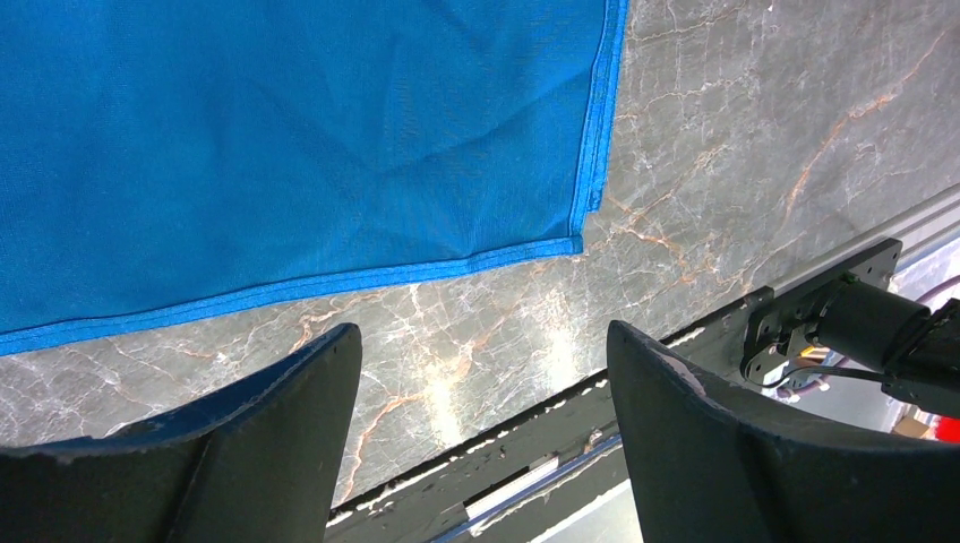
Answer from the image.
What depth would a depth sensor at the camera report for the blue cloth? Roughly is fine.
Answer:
155 millimeters
